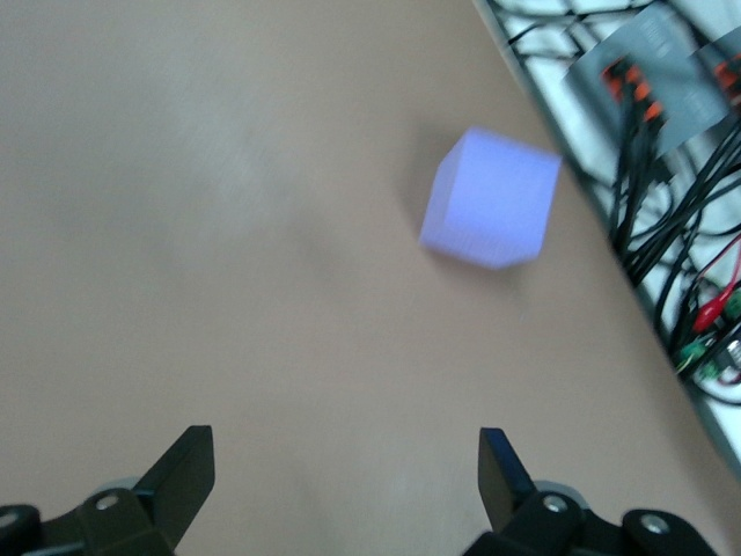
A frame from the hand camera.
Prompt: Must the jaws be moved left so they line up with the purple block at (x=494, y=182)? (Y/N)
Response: N

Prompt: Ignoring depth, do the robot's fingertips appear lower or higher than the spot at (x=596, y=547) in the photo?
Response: higher

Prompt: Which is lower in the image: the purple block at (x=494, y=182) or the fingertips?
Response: the fingertips

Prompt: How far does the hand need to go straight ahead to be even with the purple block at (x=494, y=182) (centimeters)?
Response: 10.7cm

